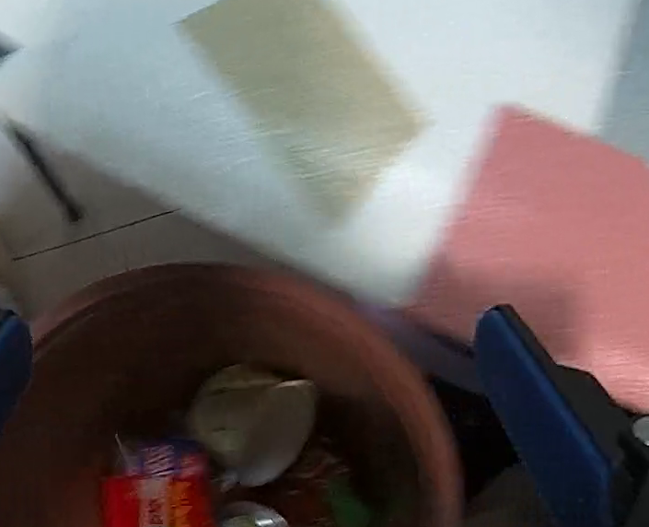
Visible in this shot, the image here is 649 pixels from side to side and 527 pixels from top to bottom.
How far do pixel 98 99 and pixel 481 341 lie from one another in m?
0.130

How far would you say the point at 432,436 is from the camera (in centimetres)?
27.1

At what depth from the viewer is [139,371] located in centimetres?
38.6

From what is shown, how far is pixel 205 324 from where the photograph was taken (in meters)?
0.355

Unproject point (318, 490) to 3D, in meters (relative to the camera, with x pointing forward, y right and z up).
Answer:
(0.415, -0.001, -0.176)

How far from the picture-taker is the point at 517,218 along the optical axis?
144 mm

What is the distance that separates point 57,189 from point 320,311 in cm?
47.1

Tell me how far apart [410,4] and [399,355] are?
175 mm

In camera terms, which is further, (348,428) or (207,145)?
(348,428)

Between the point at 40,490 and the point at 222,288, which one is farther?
the point at 40,490

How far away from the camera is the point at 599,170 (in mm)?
149

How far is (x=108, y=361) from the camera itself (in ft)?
1.143

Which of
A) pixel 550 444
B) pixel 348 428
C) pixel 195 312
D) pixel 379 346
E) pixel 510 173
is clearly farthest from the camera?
pixel 348 428

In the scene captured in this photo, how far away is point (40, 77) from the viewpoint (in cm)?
16.3

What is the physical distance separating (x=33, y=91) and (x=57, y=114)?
15 millimetres

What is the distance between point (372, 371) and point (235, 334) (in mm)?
109

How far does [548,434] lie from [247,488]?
36.9cm

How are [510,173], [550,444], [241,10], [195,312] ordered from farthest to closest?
[195,312] > [241,10] > [510,173] > [550,444]

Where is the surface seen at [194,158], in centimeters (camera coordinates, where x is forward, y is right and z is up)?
(15.4, -3.6, 2.9)

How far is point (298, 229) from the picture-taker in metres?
0.148

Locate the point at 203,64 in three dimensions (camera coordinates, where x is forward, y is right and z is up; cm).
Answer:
(16.2, -3.6, 6.0)

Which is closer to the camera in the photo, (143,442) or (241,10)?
(241,10)

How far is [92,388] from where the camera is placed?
36.1cm
